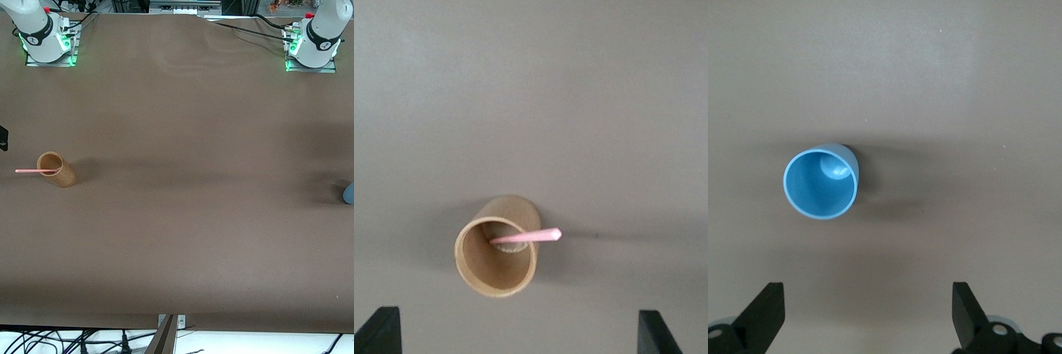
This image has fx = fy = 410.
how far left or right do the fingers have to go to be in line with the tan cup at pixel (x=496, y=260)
Left: 0.049 m.

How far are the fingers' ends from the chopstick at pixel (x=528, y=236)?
Approximately 0.203 m.

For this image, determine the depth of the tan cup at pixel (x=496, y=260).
Approximately 0.477 m.

